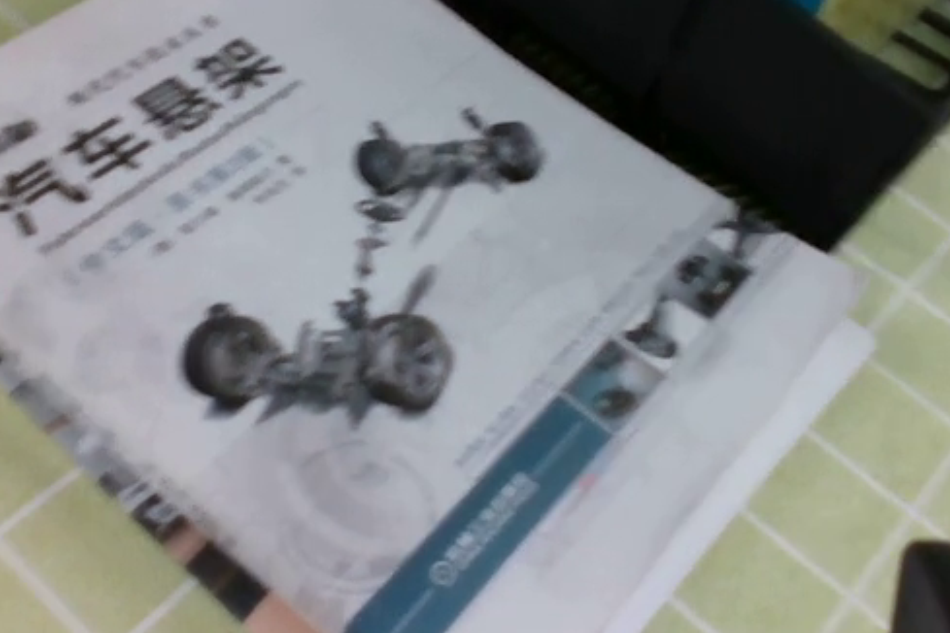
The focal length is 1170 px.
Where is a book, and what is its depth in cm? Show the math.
Position in the image: (428, 340)
Endpoints: (67, 12), (675, 535)
Span in the image = sqrt((675 - 67)**2 + (535 - 12)**2) = 802 px
True span ~ 25.9 cm
Distance from the camera = focal length * true span / span in the image = 1170 * 25.9 / 802 = 37.8 cm
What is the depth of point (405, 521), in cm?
31.3
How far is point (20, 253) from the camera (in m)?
0.338
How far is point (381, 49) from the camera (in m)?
0.412
